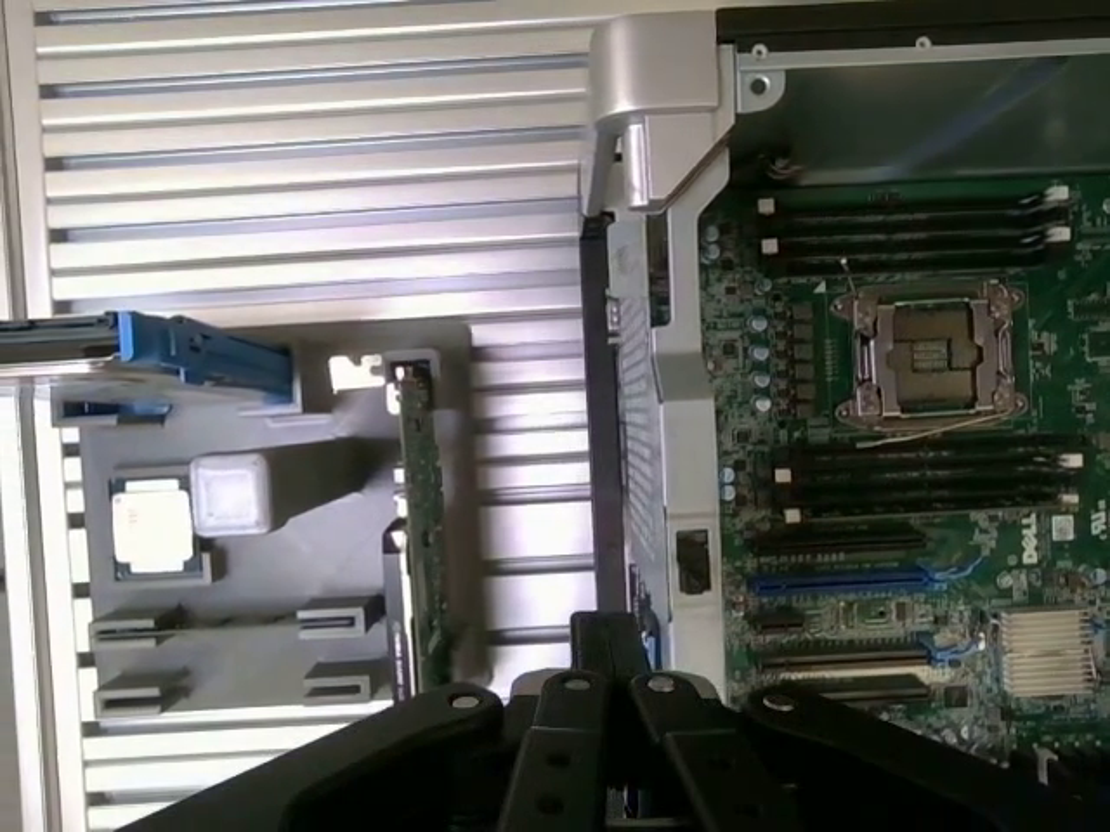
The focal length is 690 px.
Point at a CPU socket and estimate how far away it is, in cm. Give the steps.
Pixel: (930, 345)
Edges: (854, 360), (1012, 353)
Span in the image = √((1012 - 854)² + (360 - 353)²) = 158 px
Physical span ≈ 8.3 cm
Distance = focal length × physical span / span in the image = 690 × 8.3 / 158 = 36.2 cm
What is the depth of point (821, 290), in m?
0.354
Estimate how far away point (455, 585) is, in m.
0.374
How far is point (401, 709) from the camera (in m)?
0.104
